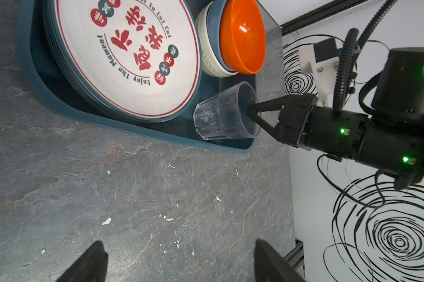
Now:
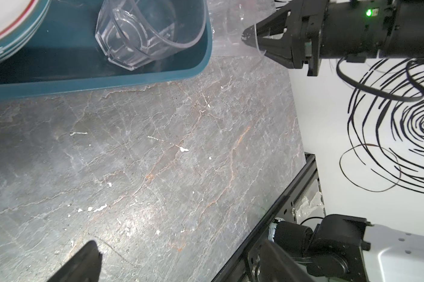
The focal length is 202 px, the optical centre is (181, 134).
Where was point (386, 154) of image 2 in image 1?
[361, 257]
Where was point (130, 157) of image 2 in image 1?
[190, 192]
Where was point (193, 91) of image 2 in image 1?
[230, 160]
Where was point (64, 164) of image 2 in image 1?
[161, 183]
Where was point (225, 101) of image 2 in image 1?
[247, 174]
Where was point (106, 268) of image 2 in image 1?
[162, 264]
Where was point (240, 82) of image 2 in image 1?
[258, 164]
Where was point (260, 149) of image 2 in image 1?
[264, 220]
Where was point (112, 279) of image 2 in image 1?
[163, 274]
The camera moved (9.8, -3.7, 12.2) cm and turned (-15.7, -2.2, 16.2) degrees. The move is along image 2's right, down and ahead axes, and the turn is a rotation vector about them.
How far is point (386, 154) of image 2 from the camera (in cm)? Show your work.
Match in image 1: (361, 257)
Lens distortion: small, but non-square pixels can throw off triangulation
Depth ≈ 48.7 cm
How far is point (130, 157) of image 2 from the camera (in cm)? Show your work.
Match in image 1: (190, 192)
Lens distortion: small
Corrected for the turn = (190, 192) rotated by (15.7, 2.2, -16.2) degrees = (205, 130)
Disparity in x = 205 - 130 = 75 px
Pixels from centre = 205 - 181 = 24 px
Depth = (focal length × move right - pixels from centre × move ahead) / disparity = (202 × 9.8 - 24 × 12.2) / 75 = (1979.6 - 292.8) / 75 = 1686.8 / 75 = 22.5 cm
